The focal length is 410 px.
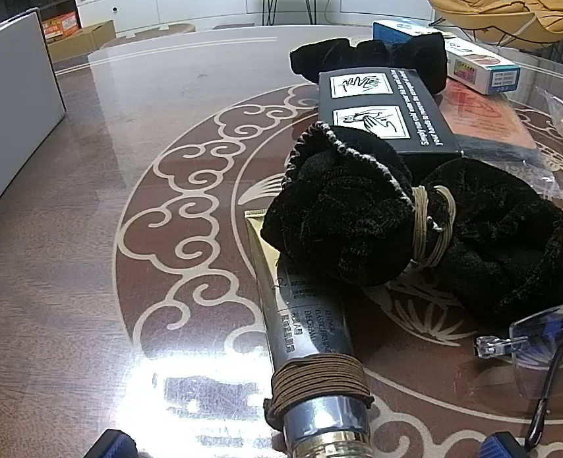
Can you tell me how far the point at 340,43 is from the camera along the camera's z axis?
0.817ft

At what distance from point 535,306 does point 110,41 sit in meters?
3.012

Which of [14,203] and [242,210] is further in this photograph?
[14,203]

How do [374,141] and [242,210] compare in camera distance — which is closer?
[374,141]

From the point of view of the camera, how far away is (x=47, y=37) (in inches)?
91.80

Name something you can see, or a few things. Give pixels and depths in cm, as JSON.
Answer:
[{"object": "silver tube", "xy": [309, 322], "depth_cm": 11.2}, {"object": "long black box", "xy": [385, 110], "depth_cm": 17.7}, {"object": "black velvet pouch", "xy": [414, 232], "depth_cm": 11.8}]

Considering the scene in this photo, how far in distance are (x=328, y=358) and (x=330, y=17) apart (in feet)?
9.110

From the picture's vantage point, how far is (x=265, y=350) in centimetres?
12.9

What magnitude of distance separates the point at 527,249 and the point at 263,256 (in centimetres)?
8.8

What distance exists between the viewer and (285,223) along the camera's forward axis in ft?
0.395

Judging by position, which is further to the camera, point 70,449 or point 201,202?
point 201,202

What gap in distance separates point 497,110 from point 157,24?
9.373 feet

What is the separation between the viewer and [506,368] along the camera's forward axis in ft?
0.387

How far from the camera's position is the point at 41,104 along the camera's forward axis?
26.6cm

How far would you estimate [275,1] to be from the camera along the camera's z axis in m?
2.348

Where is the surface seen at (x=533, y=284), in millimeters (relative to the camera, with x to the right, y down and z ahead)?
(79, 14, 109)

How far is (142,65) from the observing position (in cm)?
38.1

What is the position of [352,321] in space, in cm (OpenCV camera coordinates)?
(2.5, 3.2, 13.6)
